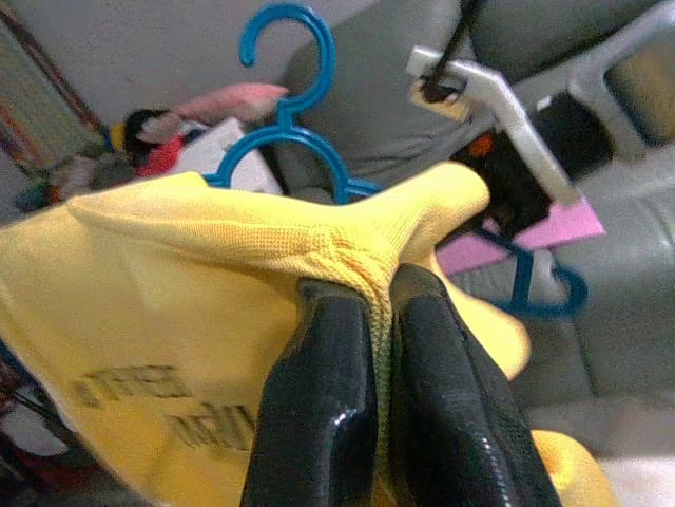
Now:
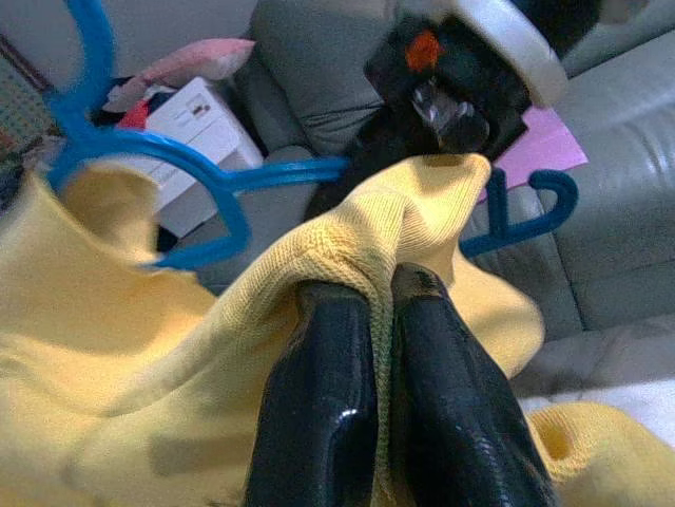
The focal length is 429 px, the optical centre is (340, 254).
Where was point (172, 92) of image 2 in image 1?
[205, 129]
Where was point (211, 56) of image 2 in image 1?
[247, 99]
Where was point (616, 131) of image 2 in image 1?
[631, 205]
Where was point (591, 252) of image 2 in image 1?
[603, 321]
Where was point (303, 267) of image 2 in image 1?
moved
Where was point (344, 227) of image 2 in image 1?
moved
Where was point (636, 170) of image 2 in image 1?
[651, 245]
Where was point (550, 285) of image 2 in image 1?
[561, 349]
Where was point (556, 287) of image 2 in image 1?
[567, 352]
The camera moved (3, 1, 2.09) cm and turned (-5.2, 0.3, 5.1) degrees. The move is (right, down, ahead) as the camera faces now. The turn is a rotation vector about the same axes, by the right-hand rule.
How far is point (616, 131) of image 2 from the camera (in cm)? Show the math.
In image 1: (631, 205)
Lens distortion: small
With the camera's turn undone = (631, 205) rotated by (5.2, -0.3, -5.1) degrees = (625, 139)
Disparity in x = 625 - 616 = 9 px, too small to triangulate
Estimated depth ≈ 70.8 cm
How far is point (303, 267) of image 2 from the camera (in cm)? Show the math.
In image 1: it moved, so can't triangulate
Estimated depth ≈ 8.1 cm
